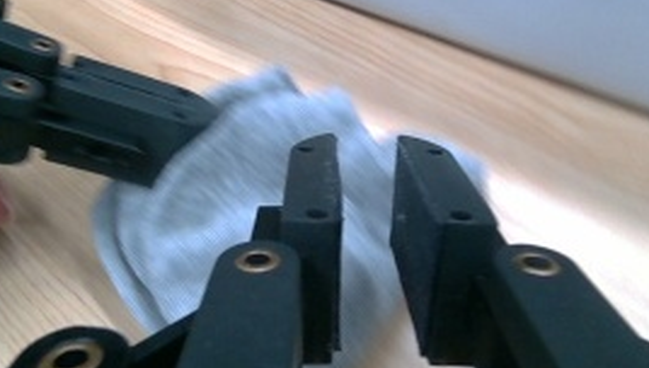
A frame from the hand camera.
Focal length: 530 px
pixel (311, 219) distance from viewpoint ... 0.07 m
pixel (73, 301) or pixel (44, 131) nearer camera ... pixel (44, 131)
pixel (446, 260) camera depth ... 0.07 m
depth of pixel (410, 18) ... 0.20 m
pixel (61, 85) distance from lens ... 0.12 m
